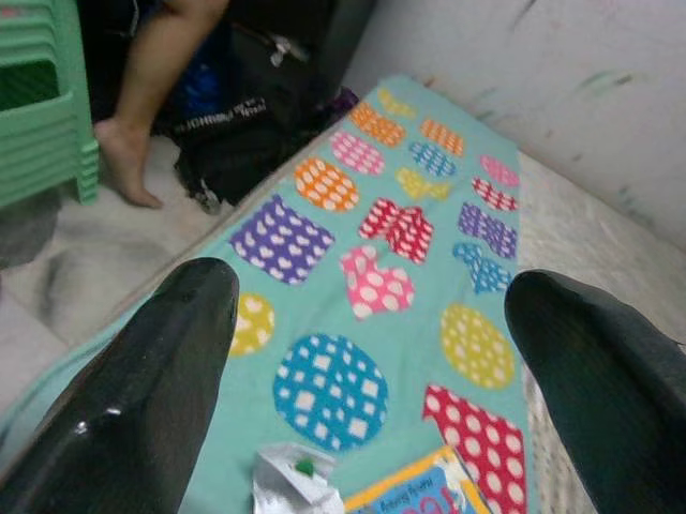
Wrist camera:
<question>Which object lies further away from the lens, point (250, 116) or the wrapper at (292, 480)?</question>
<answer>Point (250, 116).</answer>
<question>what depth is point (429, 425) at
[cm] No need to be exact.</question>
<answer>Approx. 48cm.</answer>
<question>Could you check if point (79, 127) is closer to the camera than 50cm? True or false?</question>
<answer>False.</answer>
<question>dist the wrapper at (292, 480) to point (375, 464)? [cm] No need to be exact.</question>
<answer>Approx. 11cm.</answer>
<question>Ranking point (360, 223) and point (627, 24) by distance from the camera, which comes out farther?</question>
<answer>Point (627, 24).</answer>
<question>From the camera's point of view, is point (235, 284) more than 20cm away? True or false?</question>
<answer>False.</answer>
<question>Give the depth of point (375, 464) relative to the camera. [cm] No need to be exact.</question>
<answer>Approx. 42cm.</answer>
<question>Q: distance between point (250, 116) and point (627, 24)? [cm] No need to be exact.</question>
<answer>Approx. 104cm.</answer>
